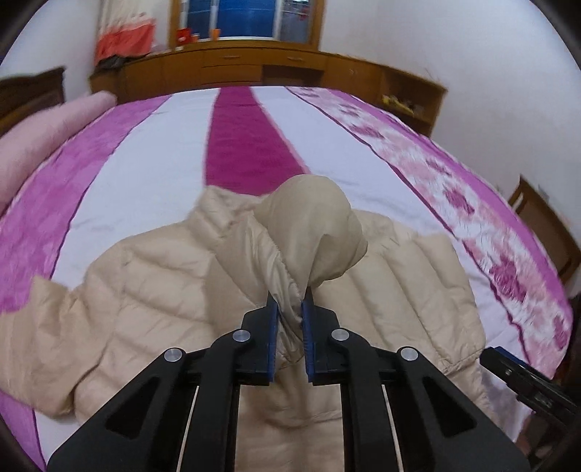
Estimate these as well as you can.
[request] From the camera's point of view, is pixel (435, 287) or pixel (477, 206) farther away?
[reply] Pixel (477, 206) lies farther out.
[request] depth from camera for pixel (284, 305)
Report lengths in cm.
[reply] I'd estimate 10.9 centimetres.
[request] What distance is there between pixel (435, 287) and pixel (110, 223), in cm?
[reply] Best guess: 45.2 centimetres.
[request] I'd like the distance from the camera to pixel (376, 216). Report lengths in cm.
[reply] Roughly 28.6 centimetres from the viewpoint.
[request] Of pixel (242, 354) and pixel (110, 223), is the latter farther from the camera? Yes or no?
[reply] Yes
